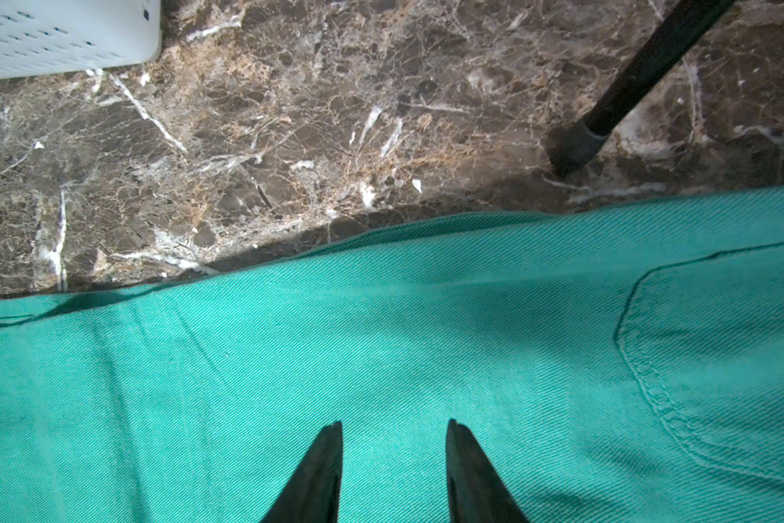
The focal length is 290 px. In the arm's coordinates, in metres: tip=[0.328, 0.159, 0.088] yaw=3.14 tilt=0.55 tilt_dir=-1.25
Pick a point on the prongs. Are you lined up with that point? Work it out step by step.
Prongs: at (318, 475)
Where the gripper would land: (416, 372)
Gap right in the picture: about -0.013 m
Gap up in the picture: about 0.002 m
Picture right, in the arm's axes = (cos(yaw), sin(yaw)) = (cos(3.14), sin(3.14)) = (-1.000, 0.002)
Picture up, in the arm's axes = (-sin(yaw), cos(yaw)) = (-0.002, -1.000)
Move = gap right * picture right + gap up * picture up = -0.013 * (-1.000, 0.002) + 0.002 * (-0.002, -1.000) = (0.013, -0.002) m
Goal = tip + move = (0.328, 0.159) + (0.013, -0.002) = (0.341, 0.157) m
Distance to move = sqrt(0.013^2 + (-0.002)^2) = 0.013 m
Lined up (within 0.02 m)? 0.013 < 0.02, so yes
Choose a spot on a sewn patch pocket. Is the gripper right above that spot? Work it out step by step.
Sewn patch pocket: at (723, 362)
Where the gripper would land: (416, 372)
Gap right in the picture: about 0.137 m
Gap up in the picture: about 0.014 m
Picture right, in the arm's axes = (cos(yaw), sin(yaw)) = (cos(3.14), sin(3.14)) = (-1.000, 0.002)
Picture up, in the arm's axes = (-sin(yaw), cos(yaw)) = (-0.002, -1.000)
Move = gap right * picture right + gap up * picture up = 0.137 * (-1.000, 0.002) + 0.014 * (-0.002, -1.000) = (-0.137, -0.014) m
Goal = tip + move = (0.328, 0.159) + (-0.137, -0.014) = (0.191, 0.145) m
Distance to move = sqrt((-0.137)^2 + (-0.014)^2) = 0.138 m
Lined up (within 0.02 m)? 0.138 >= 0.02, so no
